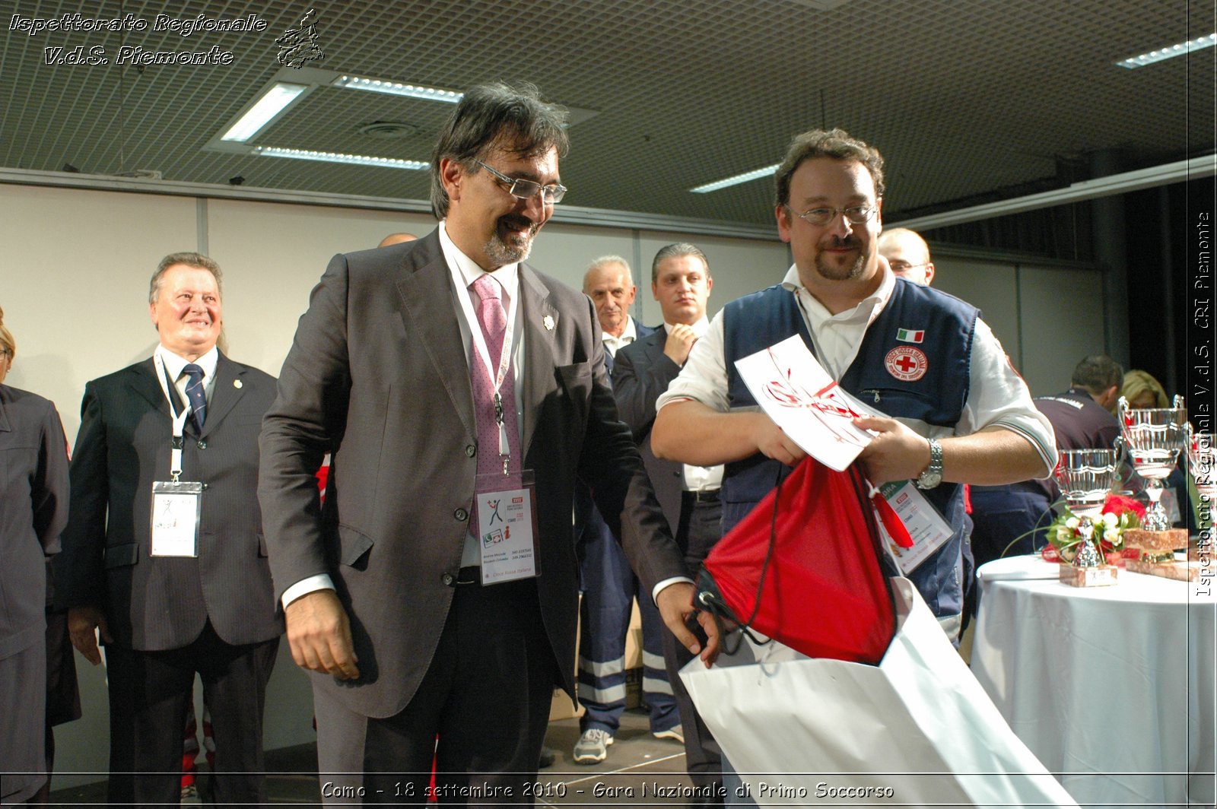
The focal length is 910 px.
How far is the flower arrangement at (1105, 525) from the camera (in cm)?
260.0
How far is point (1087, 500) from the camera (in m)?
2.695
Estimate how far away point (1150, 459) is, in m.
2.723
